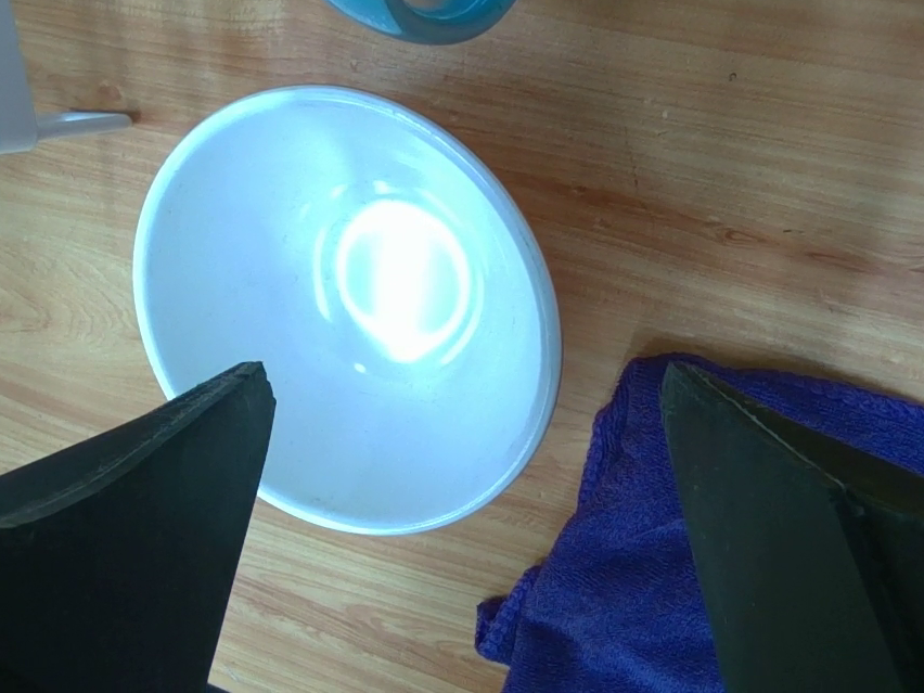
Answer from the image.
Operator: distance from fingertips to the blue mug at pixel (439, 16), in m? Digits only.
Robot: 0.075
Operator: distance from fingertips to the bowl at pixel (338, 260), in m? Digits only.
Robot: 0.087
